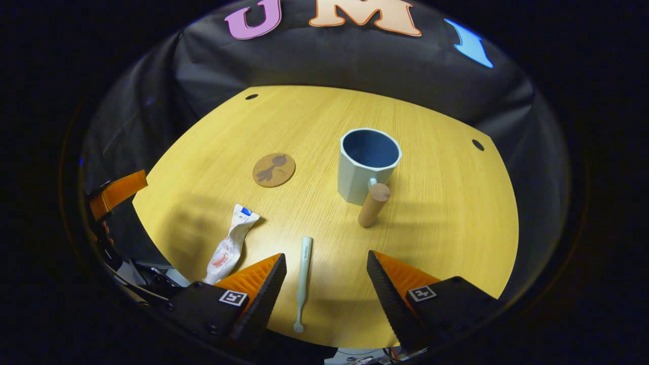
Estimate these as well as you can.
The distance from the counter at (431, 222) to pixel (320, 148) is two hundred sixty millimetres.
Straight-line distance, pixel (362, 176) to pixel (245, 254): two hundred four millimetres.
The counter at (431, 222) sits two hundred twenty-one millimetres from the camera.
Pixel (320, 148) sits three hundred twenty-one millimetres from the camera.
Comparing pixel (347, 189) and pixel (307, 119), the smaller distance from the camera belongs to pixel (347, 189).
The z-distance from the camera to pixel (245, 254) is two hundred three millimetres.
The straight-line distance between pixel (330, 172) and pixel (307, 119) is two hundred one millimetres.
